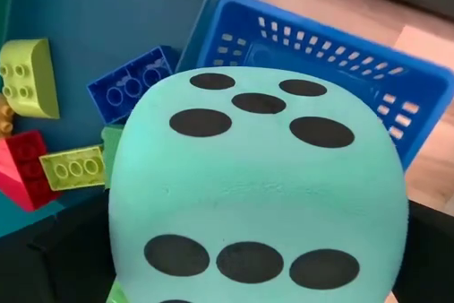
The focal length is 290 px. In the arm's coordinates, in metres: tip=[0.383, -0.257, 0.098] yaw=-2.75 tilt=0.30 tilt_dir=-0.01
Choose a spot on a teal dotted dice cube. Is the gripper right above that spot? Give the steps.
Teal dotted dice cube: pixel (255, 182)
Where the gripper would land: (248, 191)
Gap right in the image ~ 0.009 m
Gap up in the image ~ 0.019 m
Image right, in the arm's axes = (cos(yaw), sin(yaw)) = (cos(-2.75), sin(-2.75)) = (-0.924, -0.382)
Image up, in the arm's axes = (-sin(yaw), cos(yaw)) = (0.382, -0.924)
Move = gap right * image right + gap up * image up = 0.009 * (-0.924, -0.382) + 0.019 * (0.382, -0.924) = (-0.001, -0.021) m
New position = tip + move = (0.383, -0.257) + (-0.001, -0.021) = (0.382, -0.278) m
Length of the move = sqrt((-0.001)**2 + (-0.021)**2) = 0.021 m
Lined up (within 0.02 m)? 0.021 >= 0.02, so no
